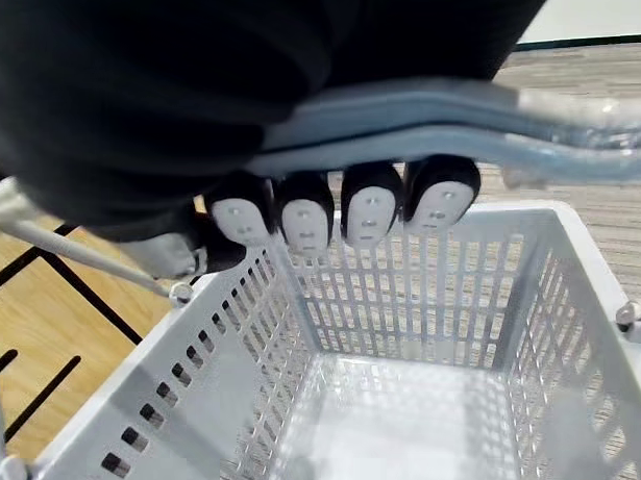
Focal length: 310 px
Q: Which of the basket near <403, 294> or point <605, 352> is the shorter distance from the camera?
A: Point <605, 352>
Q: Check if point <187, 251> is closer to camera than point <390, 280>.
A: Yes
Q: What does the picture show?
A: It shows a black robotic hand with pale fingertips gripping light grey-blue material above an empty, light grey plastic basket.
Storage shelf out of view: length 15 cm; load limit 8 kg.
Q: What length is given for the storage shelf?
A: The storage shelf's length is given as 15 cm.
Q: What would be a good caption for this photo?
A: A black robotic hand above an empty grey plastic basket.
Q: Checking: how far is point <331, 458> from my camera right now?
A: 31.8 centimetres
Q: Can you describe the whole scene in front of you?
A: My black hand with pale fingertip pads fills the top of the view, with a strip of light grey-blue material held against its fingers. Below it is a light grey plastic basket with slotted sides and nothing inside. A yellowish wooden surface with black lines is on the left, and a greyish wood-look floor is on the right.
